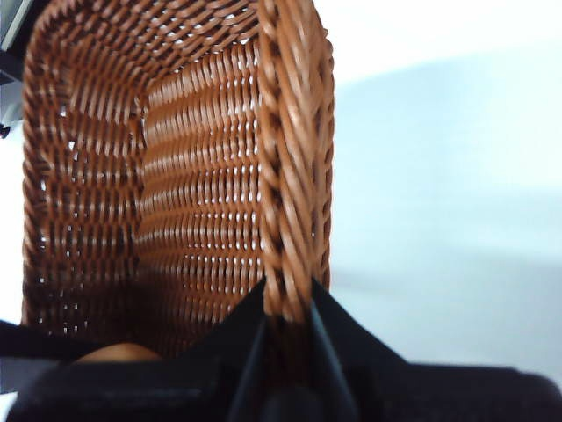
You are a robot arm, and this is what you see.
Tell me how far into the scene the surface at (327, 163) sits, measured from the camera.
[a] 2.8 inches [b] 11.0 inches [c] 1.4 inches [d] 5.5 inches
[d] 5.5 inches
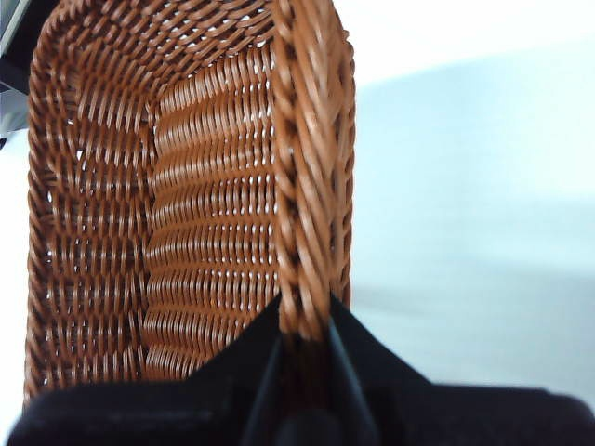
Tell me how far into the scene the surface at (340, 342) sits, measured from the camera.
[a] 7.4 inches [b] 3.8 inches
[b] 3.8 inches
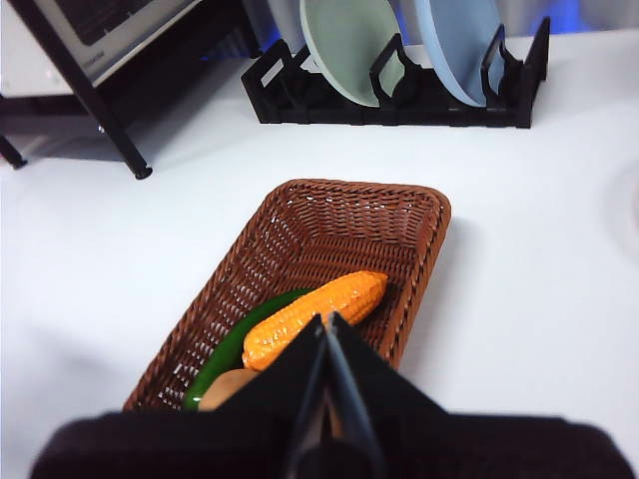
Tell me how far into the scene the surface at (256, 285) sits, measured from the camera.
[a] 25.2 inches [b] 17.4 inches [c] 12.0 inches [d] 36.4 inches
[b] 17.4 inches
